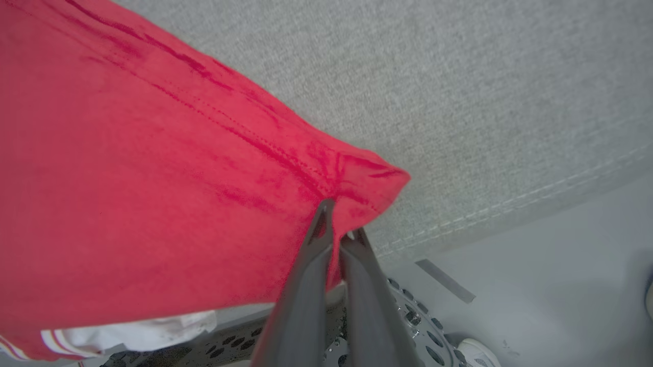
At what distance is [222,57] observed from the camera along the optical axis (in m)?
0.128

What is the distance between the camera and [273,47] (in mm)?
123

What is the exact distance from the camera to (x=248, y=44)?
125 mm

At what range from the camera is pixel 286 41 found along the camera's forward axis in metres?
0.121

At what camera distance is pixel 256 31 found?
0.406 feet

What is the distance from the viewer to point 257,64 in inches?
4.99

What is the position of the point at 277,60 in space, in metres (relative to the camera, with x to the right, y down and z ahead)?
(-0.024, -0.060, 0.124)

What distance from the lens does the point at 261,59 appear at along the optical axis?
12.6cm

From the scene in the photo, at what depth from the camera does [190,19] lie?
0.126 metres

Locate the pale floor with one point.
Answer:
(535, 285)
